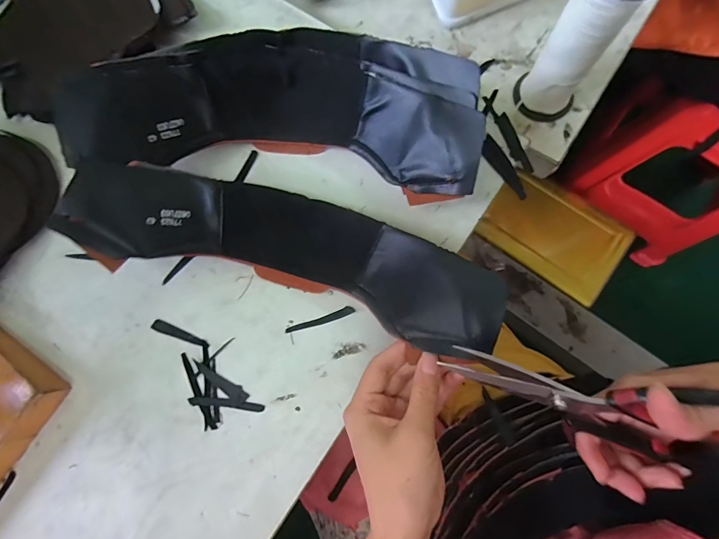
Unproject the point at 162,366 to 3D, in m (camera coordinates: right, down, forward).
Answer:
(-0.168, 0.083, 0.328)

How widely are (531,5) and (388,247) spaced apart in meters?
0.34

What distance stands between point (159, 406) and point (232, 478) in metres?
0.09

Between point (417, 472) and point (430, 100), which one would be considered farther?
point (430, 100)

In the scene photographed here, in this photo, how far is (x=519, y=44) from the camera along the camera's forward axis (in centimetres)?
40.9

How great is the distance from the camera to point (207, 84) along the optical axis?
1.068 ft

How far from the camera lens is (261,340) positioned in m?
0.33

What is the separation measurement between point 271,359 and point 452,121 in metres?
0.24

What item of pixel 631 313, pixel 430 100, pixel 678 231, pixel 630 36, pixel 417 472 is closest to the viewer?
pixel 417 472

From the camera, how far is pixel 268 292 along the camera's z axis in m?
0.34

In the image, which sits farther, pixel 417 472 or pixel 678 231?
pixel 678 231

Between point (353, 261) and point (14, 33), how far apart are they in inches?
16.05

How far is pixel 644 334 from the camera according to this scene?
116.8 cm

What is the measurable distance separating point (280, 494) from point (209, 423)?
0.08 metres

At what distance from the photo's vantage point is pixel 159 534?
30.3cm

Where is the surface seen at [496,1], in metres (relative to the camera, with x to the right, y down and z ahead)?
(0.145, -0.285, 0.407)

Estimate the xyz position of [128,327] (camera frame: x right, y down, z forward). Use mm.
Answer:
(-204, 51, 337)

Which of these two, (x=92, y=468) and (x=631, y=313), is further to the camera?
(x=631, y=313)

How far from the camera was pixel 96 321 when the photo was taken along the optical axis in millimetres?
340

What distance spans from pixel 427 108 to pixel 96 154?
262 millimetres

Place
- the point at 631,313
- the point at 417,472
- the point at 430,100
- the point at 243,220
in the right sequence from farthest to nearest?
the point at 631,313 → the point at 243,220 → the point at 430,100 → the point at 417,472

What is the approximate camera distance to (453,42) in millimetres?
419

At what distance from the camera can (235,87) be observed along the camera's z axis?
33.3 cm
